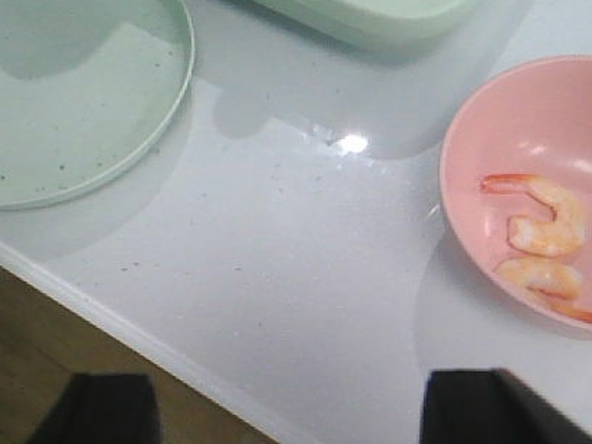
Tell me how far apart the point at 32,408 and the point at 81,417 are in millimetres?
1102

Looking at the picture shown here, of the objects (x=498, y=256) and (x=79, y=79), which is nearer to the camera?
(x=498, y=256)

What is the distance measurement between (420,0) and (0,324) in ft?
3.326

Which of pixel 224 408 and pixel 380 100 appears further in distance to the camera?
pixel 380 100

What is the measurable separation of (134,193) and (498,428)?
299 mm

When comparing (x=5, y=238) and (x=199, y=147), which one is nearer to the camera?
(x=5, y=238)

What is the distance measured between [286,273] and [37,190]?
5.38 inches

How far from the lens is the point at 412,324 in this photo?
1.116 feet

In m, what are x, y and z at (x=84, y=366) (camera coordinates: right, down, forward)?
(-0.336, 0.230, 1.129)

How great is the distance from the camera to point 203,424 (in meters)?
1.083

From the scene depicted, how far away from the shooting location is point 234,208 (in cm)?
36.7

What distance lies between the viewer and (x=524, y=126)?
0.353 meters

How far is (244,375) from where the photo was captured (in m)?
0.329

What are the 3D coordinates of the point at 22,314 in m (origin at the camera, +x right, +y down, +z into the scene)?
(-0.452, 0.152, 1.170)

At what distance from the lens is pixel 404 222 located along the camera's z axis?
1.198 ft

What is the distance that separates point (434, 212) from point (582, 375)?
0.102 meters

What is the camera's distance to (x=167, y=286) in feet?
1.142

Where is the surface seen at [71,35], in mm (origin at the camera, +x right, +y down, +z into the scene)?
(-130, -108, 415)

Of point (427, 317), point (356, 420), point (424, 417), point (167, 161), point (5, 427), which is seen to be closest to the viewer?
point (424, 417)

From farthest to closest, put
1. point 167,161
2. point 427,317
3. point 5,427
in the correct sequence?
point 5,427 → point 167,161 → point 427,317

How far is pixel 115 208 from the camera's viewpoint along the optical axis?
0.367 metres

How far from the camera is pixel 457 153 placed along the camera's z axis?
0.328 metres

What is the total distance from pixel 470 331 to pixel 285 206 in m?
0.110
